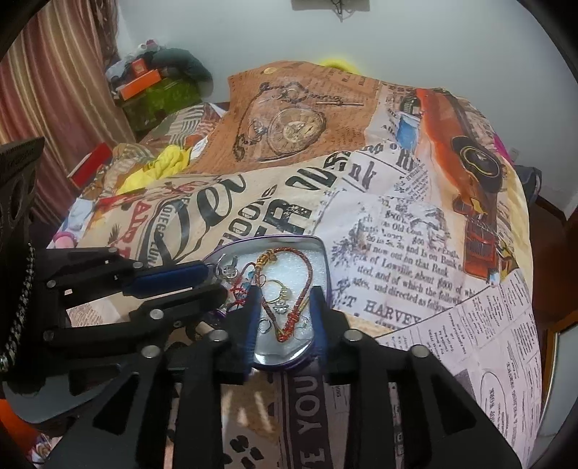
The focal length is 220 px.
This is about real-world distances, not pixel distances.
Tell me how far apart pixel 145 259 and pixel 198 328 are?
0.425 ft

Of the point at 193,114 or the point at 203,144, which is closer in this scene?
the point at 203,144

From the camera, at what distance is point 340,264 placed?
18.1 cm

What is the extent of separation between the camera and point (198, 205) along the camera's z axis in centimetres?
25.7

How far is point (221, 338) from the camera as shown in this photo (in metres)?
0.077

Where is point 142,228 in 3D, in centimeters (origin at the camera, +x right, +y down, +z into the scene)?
(-17.2, -1.2, 23.8)

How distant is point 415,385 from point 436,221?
0.185 meters

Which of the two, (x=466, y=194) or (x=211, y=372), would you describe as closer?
(x=211, y=372)

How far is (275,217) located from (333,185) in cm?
7.7

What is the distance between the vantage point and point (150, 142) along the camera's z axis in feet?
2.755

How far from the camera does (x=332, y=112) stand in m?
0.399

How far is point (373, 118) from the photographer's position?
36.0 cm

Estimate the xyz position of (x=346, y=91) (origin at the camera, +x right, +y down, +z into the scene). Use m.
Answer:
(0.156, -0.355, 0.436)

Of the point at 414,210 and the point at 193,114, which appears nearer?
the point at 414,210

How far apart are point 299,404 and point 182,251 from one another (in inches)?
7.49

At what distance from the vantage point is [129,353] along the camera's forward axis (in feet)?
0.230

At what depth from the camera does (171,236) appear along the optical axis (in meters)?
0.241
